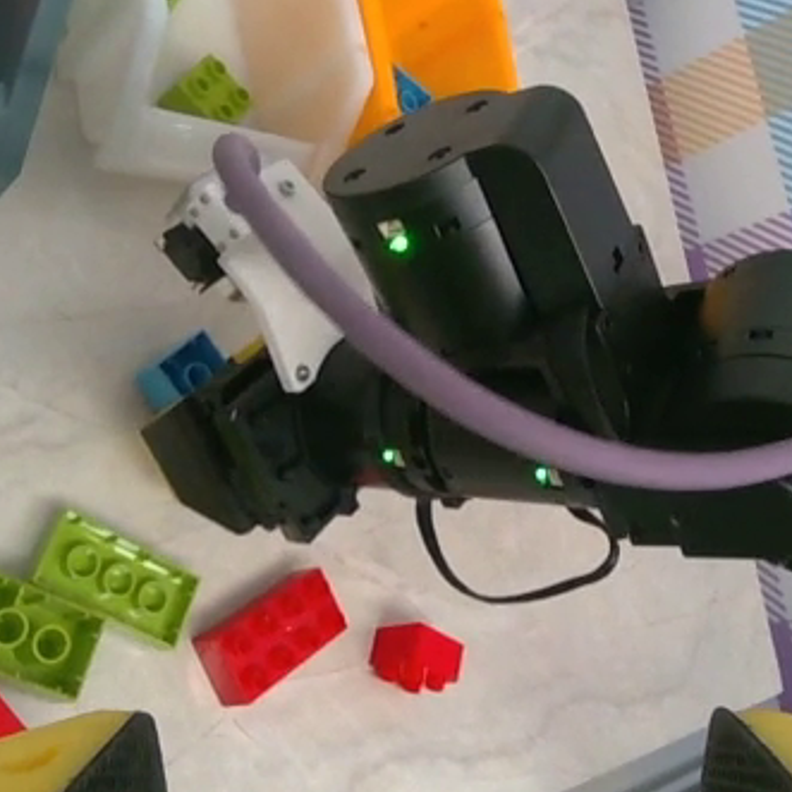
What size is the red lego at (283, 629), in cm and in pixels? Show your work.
True size ≈ 6.4 cm
Opposite edges: (211, 678), (333, 597)
Apparent size = √((333 - 211)² + (678 - 597)²) = 146 px
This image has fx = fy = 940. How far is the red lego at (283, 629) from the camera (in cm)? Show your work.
Distance from the camera = focal length · true size / apparent size = 940 · 6.4 / 146 = 41.2 cm
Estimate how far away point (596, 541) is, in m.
0.614
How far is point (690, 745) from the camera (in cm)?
64.4
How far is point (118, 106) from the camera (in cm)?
36.9
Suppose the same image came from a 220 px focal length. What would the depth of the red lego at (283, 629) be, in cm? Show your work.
Distance from the camera = focal length · true size / apparent size = 220 · 6.4 / 146 = 9.6 cm
